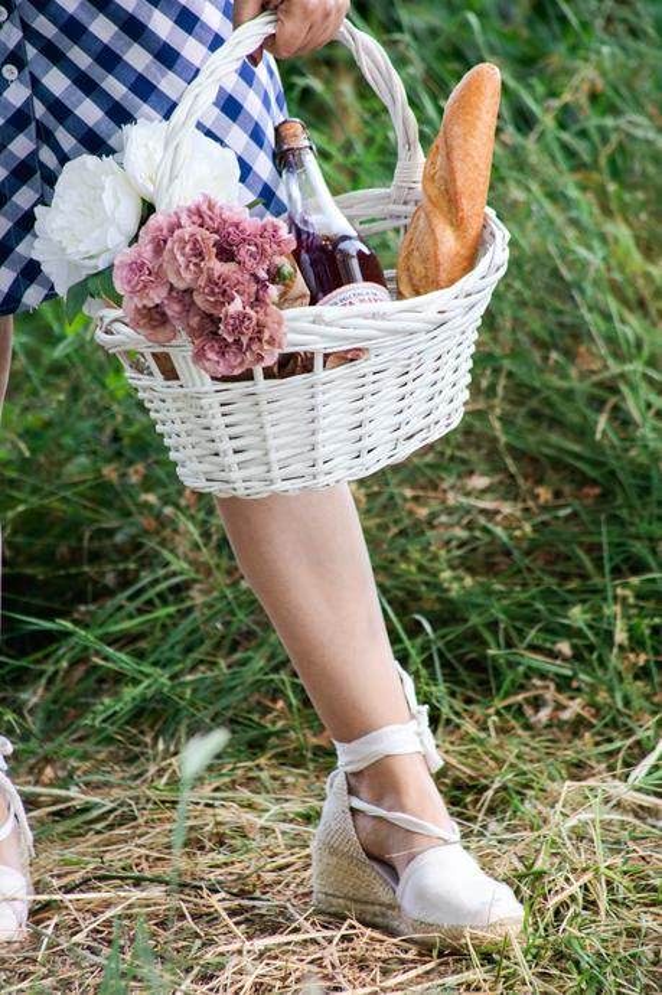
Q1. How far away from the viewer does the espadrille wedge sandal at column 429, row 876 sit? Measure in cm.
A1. That's 220 centimetres.

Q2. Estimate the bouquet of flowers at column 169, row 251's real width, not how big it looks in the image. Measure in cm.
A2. Approximately 24 centimetres.

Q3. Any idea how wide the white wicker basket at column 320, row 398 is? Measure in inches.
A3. My estimate is 17 inches.

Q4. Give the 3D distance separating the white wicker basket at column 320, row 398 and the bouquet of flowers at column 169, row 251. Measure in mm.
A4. About 196 millimetres, straight-line.

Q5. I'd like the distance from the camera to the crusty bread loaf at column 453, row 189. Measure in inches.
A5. 81 inches.

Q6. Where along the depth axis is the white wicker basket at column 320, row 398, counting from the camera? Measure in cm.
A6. The depth is 193 centimetres.

